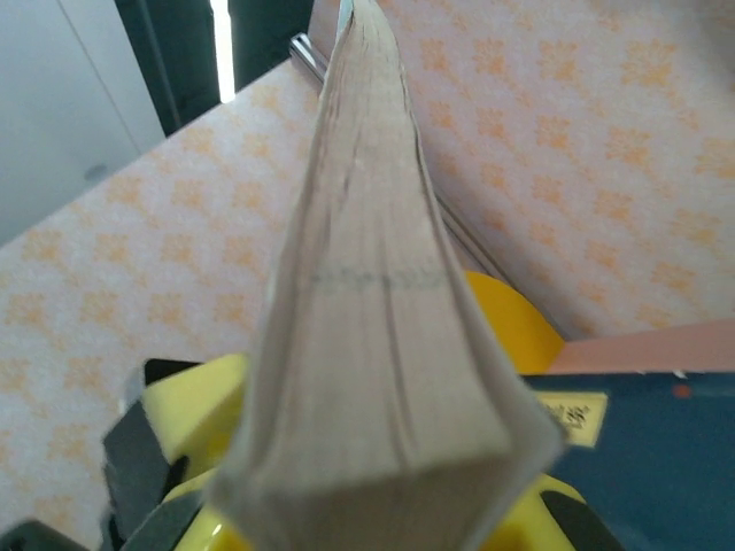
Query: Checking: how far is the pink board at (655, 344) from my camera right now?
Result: Its depth is about 0.28 m.
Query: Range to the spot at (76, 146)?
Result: Around 2.32 m.
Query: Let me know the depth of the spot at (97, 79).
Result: The depth is 2.09 m.
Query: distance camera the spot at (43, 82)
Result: It's roughly 1.90 m from the lens.
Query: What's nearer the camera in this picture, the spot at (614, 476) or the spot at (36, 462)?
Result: The spot at (614, 476), I think.
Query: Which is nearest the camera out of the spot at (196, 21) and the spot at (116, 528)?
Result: I'd say the spot at (116, 528).
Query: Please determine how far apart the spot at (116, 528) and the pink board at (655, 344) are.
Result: The distance is about 0.30 m.
